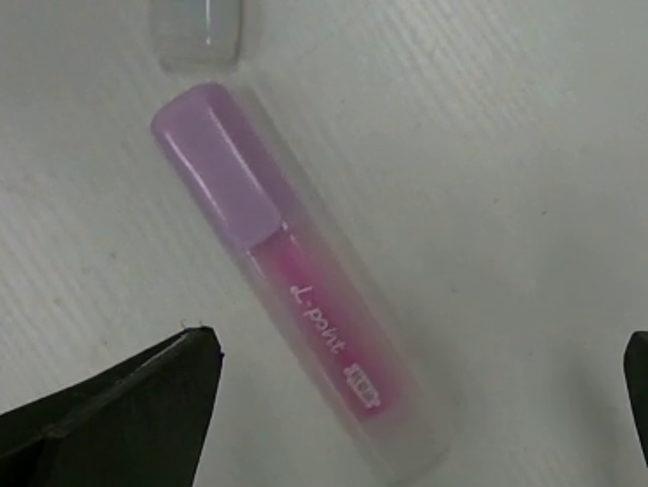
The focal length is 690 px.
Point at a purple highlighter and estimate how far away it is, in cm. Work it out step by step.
Pixel: (207, 137)
Opposite edges: (180, 95), (422, 469)
Apparent span = sqrt((422 - 180)^2 + (469 - 95)^2) = 445 px
True span ≈ 12.7 cm
Depth = focal length * true span / apparent span = 690 * 12.7 / 445 = 19.7 cm
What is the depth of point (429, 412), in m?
0.20
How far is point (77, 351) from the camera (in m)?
0.20
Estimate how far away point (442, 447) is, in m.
0.20
